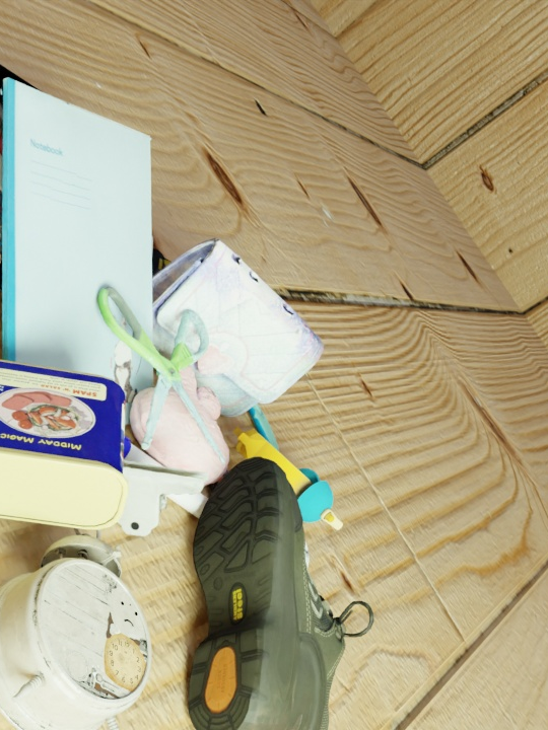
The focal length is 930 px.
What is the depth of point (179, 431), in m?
0.766
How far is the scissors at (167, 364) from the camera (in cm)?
75.2
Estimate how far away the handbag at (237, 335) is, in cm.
86.5
